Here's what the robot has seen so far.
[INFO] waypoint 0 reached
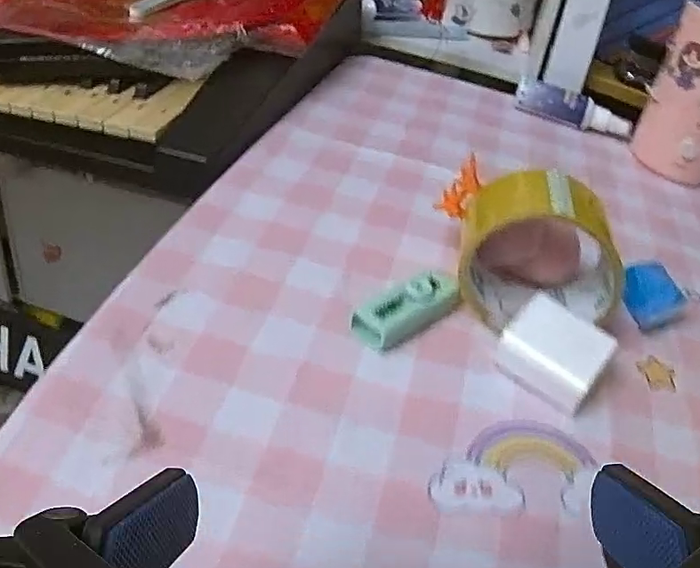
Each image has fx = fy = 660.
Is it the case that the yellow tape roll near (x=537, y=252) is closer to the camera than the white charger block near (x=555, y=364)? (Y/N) N
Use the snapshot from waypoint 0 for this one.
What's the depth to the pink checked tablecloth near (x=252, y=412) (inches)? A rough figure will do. ~12 inches
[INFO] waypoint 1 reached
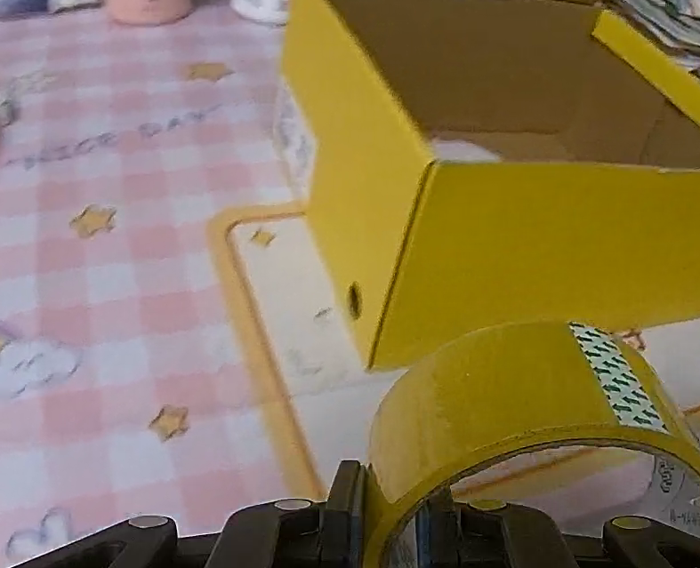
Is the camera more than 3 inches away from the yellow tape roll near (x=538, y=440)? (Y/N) Y
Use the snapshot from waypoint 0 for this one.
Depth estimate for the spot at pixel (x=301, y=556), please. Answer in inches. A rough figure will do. ~9 inches
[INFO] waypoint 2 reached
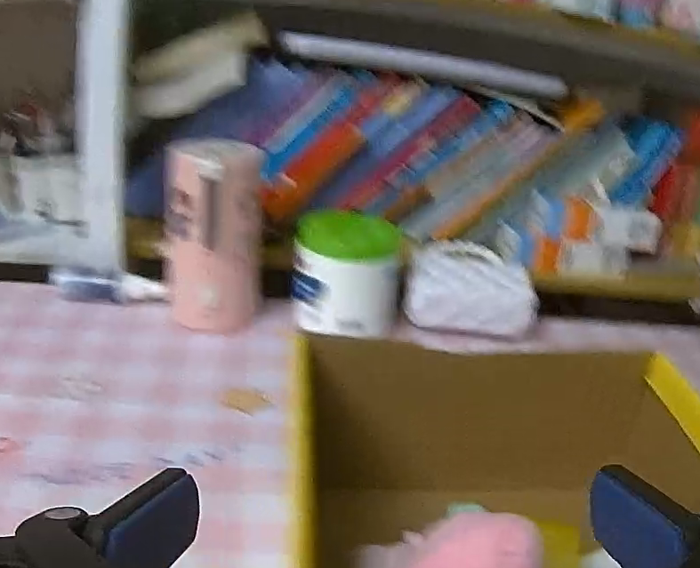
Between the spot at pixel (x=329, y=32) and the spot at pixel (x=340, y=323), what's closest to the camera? the spot at pixel (x=340, y=323)
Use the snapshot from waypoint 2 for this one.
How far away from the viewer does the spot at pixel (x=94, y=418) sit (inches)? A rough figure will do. ~19 inches
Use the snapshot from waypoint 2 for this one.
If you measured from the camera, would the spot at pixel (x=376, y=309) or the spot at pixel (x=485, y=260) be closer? the spot at pixel (x=376, y=309)
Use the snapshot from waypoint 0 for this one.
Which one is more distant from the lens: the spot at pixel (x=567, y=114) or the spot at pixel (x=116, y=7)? the spot at pixel (x=567, y=114)
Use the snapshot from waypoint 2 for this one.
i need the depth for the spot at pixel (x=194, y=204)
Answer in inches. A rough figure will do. ~22 inches
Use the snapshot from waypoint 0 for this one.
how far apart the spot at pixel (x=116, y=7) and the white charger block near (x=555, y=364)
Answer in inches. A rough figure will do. ~18 inches
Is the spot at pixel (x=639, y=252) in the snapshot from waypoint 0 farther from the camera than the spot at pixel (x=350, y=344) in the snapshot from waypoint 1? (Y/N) Y
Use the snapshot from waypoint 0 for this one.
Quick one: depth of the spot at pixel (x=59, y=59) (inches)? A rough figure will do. ~19 inches
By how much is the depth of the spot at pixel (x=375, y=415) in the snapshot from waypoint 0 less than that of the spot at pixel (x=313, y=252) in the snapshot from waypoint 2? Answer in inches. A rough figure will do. 11 inches
